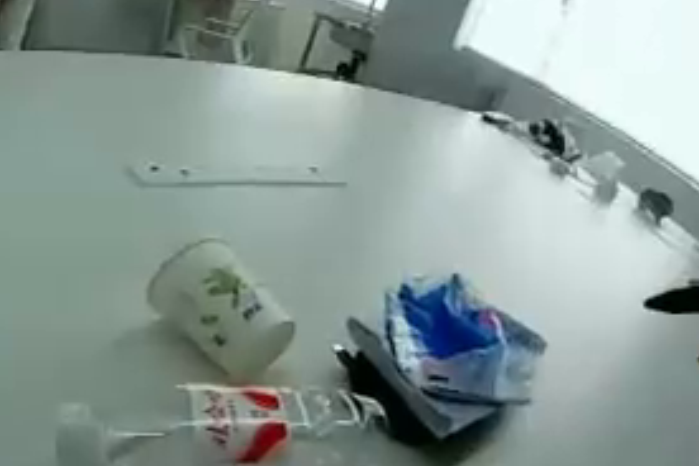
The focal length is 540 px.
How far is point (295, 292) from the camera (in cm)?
46.2
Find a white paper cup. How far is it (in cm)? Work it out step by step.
Position in the image: (203, 289)
Opposite edges: (170, 257), (274, 360)
Span in pixels = √((274 - 170)² + (360 - 257)²) = 146 px
Actual span ≈ 9.6 cm
Depth = focal length · actual span / span in pixels = 540 · 9.6 / 146 = 35.5 cm
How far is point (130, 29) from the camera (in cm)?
145.6
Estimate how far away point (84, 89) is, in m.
0.730
